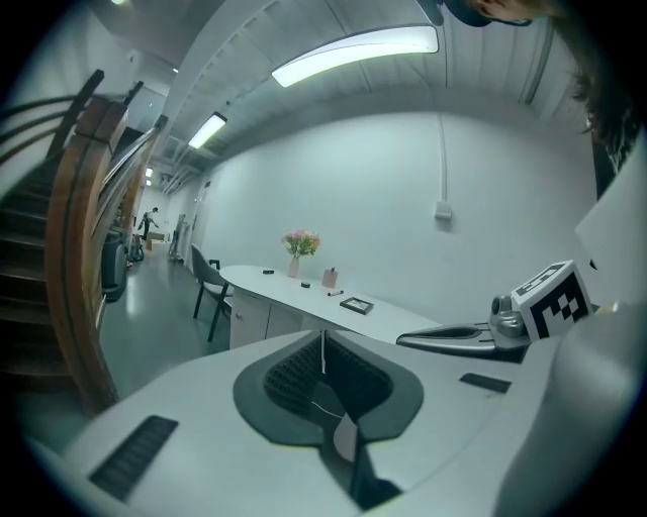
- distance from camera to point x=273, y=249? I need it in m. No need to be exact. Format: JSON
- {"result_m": 1.38}
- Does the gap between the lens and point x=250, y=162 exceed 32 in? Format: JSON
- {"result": true}
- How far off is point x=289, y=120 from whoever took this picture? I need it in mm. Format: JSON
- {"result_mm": 1609}
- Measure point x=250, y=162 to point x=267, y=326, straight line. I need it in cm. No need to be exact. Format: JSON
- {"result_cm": 220}
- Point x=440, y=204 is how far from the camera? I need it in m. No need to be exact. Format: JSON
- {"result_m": 0.74}
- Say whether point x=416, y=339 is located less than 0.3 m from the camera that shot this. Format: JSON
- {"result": true}
